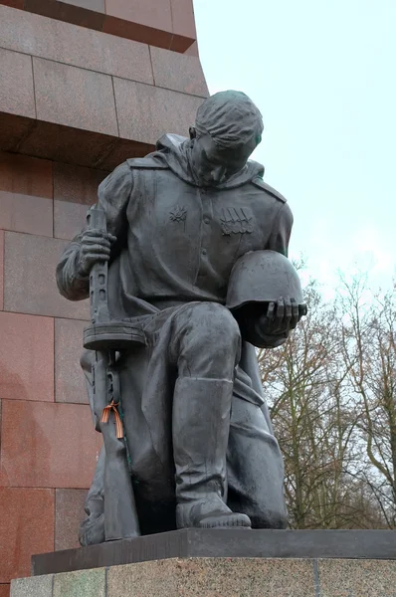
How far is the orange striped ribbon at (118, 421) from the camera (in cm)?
469.9
